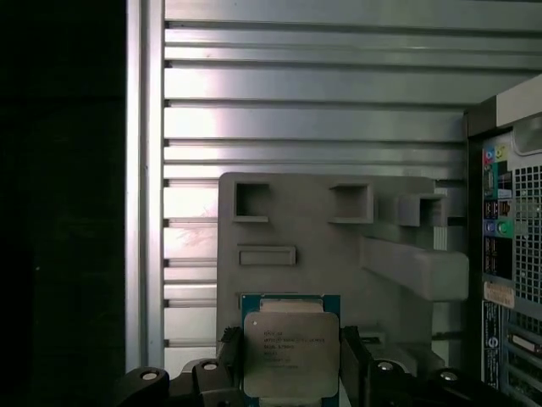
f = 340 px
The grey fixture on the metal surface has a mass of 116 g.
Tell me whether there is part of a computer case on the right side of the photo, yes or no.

Yes, part of a computer case is visible on the right.

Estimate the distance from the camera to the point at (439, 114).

35 centimeters.

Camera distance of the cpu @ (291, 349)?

15 centimeters.

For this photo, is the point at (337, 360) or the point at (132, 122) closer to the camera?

The point at (337, 360).

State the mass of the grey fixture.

The grey fixture has a mass of 116 g.

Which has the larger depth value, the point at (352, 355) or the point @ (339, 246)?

The point @ (339, 246).

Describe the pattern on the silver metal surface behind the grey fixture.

It has parallel horizontal grooves running across it.

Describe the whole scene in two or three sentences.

A black gripper at the bottom of the view is holding a computer processor with a metal lid over a grey fixture. The fixture sits on a silver, slotted metal surface. Part of a computer case with ports and a mesh panel is visible on the right, and the area on the left is dark.

